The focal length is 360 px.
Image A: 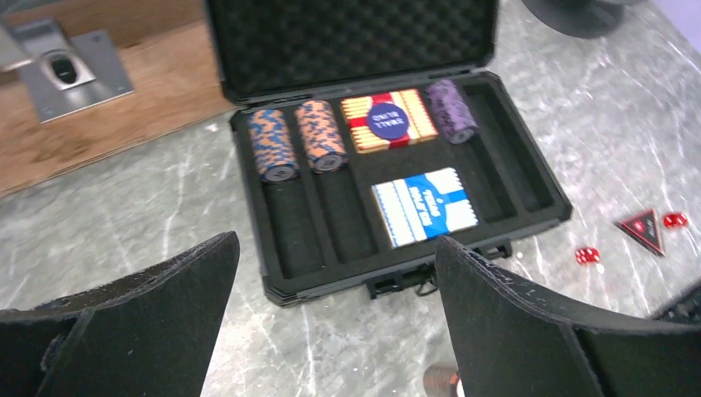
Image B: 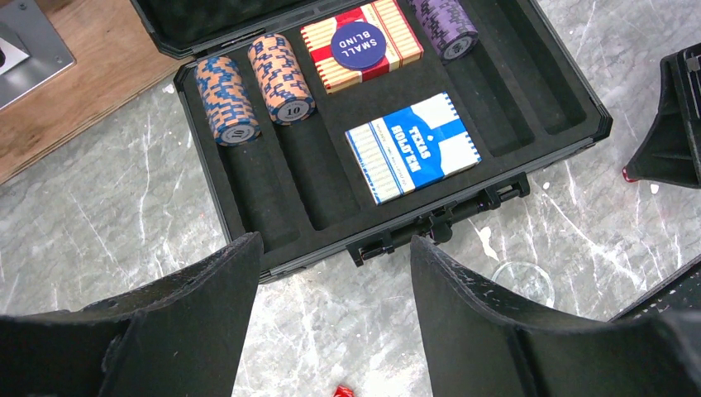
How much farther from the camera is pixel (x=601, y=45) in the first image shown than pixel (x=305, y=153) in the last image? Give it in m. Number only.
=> 0.254
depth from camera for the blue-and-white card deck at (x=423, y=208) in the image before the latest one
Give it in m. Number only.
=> 0.350
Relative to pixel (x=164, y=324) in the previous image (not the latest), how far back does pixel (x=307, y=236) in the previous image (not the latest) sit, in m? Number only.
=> 0.265
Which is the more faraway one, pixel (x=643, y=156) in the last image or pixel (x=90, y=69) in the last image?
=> pixel (x=90, y=69) in the last image
